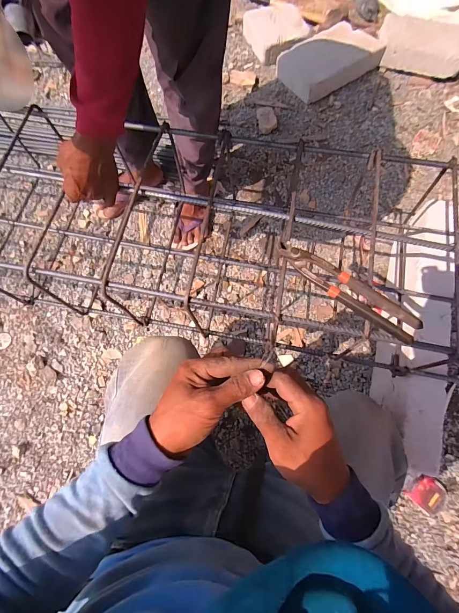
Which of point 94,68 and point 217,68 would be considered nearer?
point 94,68

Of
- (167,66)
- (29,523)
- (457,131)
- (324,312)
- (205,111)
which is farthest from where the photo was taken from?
(457,131)

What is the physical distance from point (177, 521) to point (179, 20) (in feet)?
2.577

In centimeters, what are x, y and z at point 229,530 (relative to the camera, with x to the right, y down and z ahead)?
(0.0, 30.4, 41.7)

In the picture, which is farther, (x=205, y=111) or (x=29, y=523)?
(x=205, y=111)

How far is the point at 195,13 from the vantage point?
1.728 feet

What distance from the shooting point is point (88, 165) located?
44.9 cm

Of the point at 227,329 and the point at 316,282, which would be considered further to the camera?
the point at 227,329

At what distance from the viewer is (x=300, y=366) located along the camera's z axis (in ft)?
2.636

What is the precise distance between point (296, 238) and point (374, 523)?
75.4cm

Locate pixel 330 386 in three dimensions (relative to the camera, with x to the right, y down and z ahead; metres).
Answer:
(0.259, 0.205, 0.786)

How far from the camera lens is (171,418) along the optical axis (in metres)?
0.281

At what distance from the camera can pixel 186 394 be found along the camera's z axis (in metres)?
0.289

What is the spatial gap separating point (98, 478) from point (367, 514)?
0.805 ft

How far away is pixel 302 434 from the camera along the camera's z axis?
0.285m

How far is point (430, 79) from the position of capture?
43.19 inches

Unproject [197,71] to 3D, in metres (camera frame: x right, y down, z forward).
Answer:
(-0.063, -0.461, 0.602)

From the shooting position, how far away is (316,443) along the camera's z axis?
0.280 m

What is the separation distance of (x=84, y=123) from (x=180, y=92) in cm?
30.5

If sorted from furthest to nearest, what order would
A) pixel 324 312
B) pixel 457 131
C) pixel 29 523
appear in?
1. pixel 457 131
2. pixel 324 312
3. pixel 29 523

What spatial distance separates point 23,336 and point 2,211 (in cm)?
42.7

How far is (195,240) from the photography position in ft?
3.000

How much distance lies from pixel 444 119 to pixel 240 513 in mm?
1326
